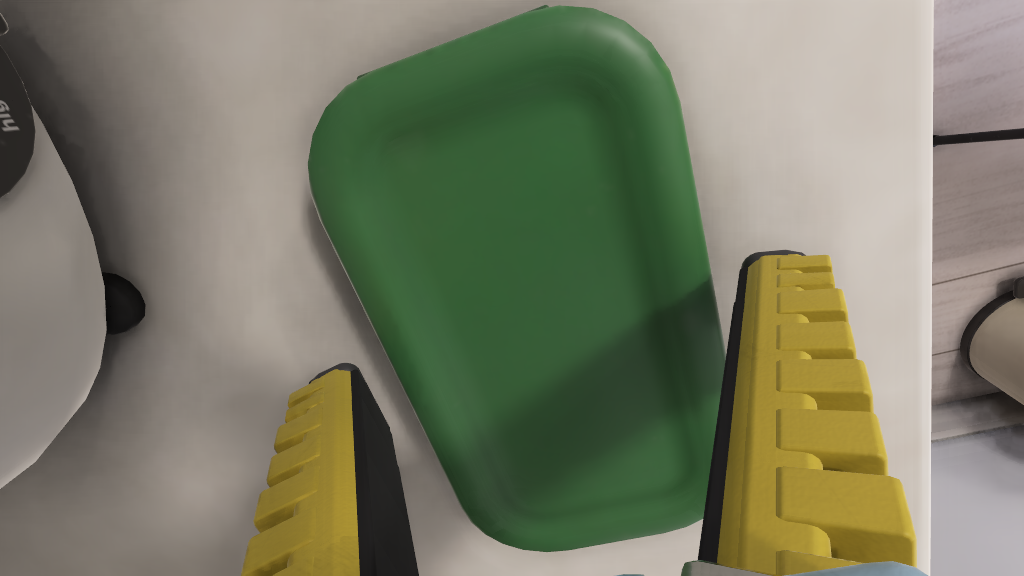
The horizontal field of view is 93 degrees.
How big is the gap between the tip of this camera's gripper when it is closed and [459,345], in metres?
0.028

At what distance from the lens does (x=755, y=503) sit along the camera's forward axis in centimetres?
6.1

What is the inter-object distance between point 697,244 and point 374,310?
0.300ft

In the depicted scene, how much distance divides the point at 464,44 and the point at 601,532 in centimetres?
16.0

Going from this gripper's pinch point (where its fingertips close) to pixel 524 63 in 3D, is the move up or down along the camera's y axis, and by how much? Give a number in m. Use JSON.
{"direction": "up", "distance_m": 0.071}

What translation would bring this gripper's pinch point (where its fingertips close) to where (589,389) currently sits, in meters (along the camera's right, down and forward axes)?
(0.014, 0.013, 0.013)

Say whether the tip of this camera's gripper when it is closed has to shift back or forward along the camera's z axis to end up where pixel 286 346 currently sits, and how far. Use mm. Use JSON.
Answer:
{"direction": "forward", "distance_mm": 40}

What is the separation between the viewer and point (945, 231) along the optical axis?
1046 mm

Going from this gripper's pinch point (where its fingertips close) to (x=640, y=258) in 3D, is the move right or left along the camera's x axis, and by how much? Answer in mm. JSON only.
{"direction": "right", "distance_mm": 25}

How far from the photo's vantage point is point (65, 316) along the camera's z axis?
14.0 cm

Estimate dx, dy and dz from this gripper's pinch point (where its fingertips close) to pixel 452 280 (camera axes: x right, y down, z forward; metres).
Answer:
(-0.027, -0.021, 0.001)

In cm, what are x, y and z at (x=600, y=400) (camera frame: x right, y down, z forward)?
(2.8, 3.6, 15.4)

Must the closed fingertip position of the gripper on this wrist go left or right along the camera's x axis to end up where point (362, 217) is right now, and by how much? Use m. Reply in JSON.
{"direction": "left", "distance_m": 0.050}

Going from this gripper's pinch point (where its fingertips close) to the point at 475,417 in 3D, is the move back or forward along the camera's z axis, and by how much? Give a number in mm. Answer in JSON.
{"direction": "forward", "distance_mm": 20}

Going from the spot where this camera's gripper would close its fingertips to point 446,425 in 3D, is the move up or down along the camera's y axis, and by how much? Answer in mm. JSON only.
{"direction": "down", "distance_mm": 25}

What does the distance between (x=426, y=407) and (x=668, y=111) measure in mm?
109

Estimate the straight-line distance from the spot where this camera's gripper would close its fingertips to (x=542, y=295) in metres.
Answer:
0.017

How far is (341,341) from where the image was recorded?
17.6cm

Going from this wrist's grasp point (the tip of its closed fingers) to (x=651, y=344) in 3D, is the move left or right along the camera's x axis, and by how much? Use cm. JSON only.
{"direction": "right", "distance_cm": 3.1}

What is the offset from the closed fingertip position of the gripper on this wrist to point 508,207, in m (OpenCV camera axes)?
(-0.011, -0.041, -0.009)
